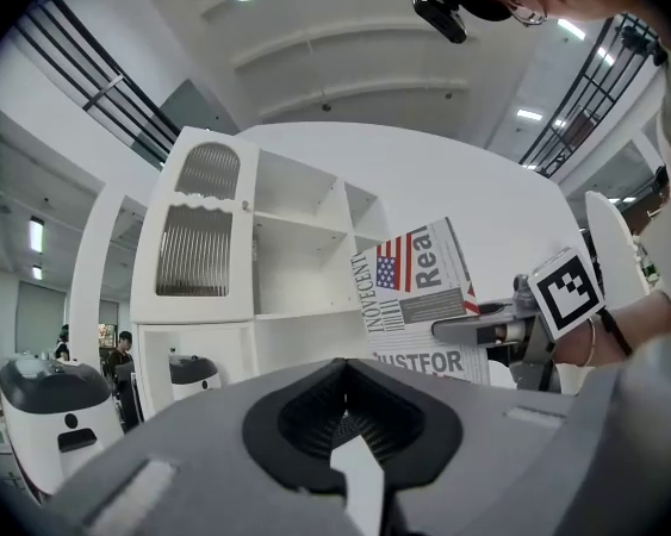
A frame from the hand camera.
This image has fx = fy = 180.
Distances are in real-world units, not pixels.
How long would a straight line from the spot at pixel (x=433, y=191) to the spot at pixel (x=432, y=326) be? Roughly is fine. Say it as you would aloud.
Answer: one hundred nineteen centimetres
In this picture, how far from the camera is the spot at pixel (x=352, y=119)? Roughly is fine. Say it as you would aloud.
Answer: three hundred thirty-one centimetres
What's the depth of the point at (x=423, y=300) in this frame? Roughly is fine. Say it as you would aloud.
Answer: twenty-three centimetres
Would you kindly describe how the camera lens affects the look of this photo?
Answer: The wide-angle lens makes straight lines look curved, especially towards the edges.
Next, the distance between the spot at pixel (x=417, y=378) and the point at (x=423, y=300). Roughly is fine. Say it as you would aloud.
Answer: seventeen centimetres
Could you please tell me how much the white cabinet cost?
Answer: I'm sorry, but the photo doesn't show what the cabinet cost.
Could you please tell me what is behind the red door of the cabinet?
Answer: The cabinet door is actually white, with ribbed panels.
